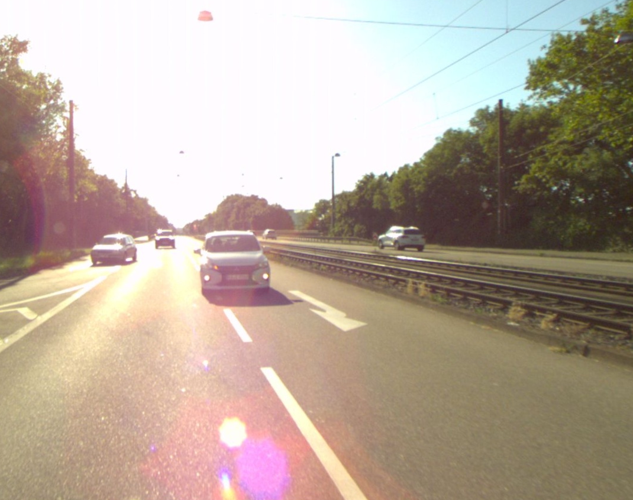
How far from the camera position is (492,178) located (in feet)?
167

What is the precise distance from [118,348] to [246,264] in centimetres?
686

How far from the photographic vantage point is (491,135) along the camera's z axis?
49111mm

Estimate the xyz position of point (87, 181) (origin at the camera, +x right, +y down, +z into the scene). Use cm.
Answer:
(-2086, -613, 4536)

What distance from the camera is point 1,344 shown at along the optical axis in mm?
7399

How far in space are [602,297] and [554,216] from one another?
3041cm

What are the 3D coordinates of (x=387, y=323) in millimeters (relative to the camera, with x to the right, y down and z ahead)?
(1027, 1227, 9718)

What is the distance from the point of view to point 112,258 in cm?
2464

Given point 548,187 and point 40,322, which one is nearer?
point 40,322

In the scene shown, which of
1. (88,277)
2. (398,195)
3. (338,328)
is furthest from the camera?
(398,195)

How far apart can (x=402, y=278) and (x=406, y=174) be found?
4296 cm

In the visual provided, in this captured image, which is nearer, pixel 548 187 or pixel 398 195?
pixel 548 187

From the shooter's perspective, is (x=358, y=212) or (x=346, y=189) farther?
(x=346, y=189)

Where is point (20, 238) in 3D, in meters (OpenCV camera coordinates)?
(-28.36, -1.02, 46.34)

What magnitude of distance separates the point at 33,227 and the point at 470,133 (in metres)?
40.7

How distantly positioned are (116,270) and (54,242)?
29.9 meters

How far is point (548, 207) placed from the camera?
43.6 m

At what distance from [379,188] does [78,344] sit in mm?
60964

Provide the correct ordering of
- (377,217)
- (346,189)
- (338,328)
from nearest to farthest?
(338,328) → (377,217) → (346,189)

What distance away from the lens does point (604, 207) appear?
38.2 metres

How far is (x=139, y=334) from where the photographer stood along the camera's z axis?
27.3 feet

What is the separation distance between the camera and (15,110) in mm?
25101

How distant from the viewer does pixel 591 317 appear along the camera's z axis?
440 inches
